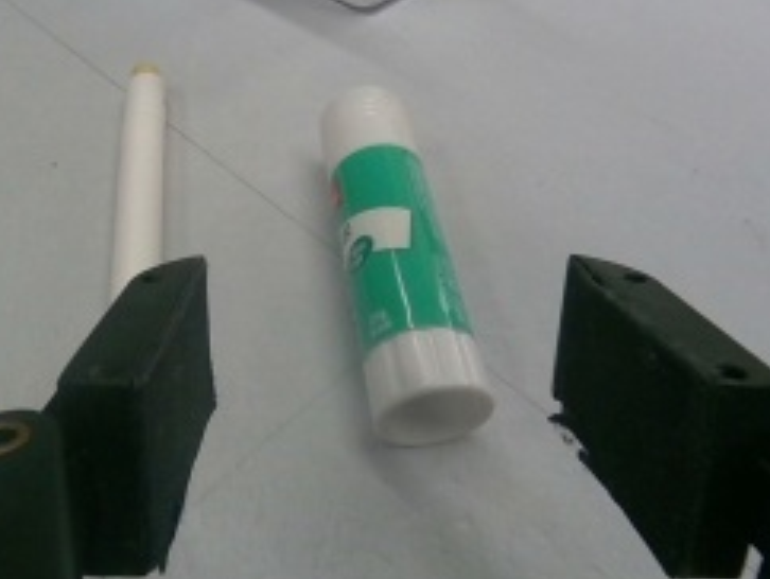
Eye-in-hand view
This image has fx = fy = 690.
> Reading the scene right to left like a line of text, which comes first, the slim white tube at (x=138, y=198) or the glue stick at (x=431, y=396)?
The glue stick.
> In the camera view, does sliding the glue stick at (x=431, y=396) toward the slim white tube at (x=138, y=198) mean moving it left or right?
Left.
